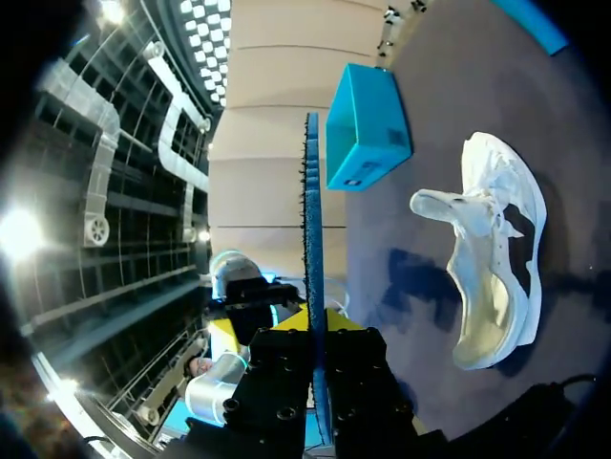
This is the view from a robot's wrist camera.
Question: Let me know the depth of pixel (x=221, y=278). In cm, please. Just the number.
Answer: 32

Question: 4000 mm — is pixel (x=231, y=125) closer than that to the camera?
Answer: yes

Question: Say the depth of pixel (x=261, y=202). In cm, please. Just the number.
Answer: 187

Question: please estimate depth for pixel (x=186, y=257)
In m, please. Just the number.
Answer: 5.84

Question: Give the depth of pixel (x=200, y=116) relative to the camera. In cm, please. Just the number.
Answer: 485

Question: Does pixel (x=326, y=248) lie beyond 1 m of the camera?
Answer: yes

